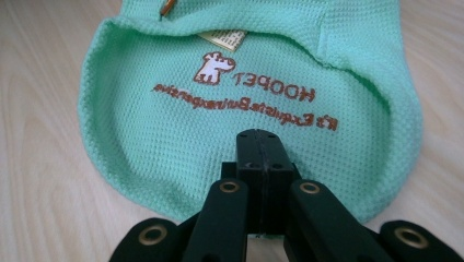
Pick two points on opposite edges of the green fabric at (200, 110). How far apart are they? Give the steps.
Physical span ~ 17.2 cm
Edges: (79, 110), (419, 110)
Span in pixels = 419 - 79 = 340 px
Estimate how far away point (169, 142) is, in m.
0.118
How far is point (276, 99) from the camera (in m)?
0.125
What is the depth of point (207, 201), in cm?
6.1
